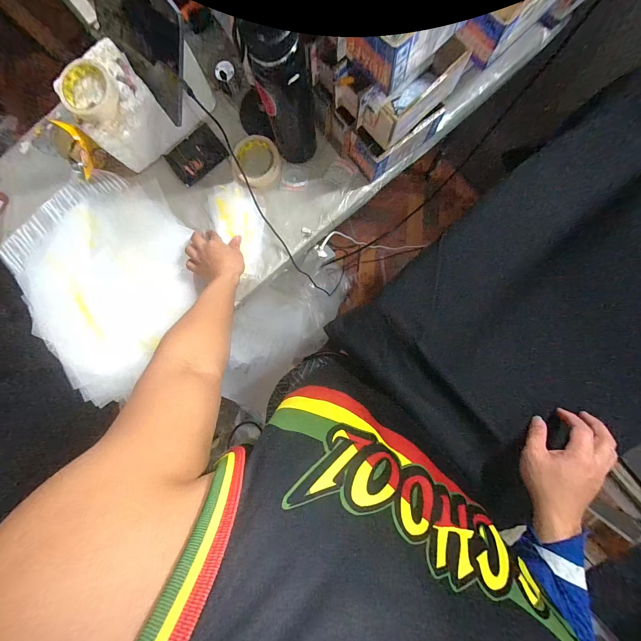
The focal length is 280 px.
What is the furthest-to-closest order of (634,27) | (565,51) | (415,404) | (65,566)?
(565,51) > (634,27) > (415,404) > (65,566)

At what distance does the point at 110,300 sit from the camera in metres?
0.602

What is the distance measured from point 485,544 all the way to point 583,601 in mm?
213

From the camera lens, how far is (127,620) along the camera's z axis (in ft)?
0.350

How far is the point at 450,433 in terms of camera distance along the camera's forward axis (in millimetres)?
440

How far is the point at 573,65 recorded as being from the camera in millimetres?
608

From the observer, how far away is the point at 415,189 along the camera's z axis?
1295mm

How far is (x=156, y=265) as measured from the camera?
0.602 m

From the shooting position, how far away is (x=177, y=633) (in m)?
0.105

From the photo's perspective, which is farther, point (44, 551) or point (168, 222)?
point (168, 222)

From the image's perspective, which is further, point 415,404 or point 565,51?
point 565,51

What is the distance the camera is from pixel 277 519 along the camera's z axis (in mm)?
149

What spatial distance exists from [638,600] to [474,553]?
51.3 cm

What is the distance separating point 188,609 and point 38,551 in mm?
69

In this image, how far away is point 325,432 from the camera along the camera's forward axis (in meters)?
0.224

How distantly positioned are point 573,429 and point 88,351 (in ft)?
2.845

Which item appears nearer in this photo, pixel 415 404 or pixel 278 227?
pixel 415 404

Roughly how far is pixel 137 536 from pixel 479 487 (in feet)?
1.540

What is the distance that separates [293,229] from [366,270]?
803 millimetres

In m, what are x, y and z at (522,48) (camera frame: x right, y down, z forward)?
(0.391, -0.527, 0.550)

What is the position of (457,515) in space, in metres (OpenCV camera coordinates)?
(0.115, 0.164, 0.239)

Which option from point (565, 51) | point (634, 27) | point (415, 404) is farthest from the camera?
point (565, 51)

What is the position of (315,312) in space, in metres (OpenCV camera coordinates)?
(-0.014, -0.025, 0.876)
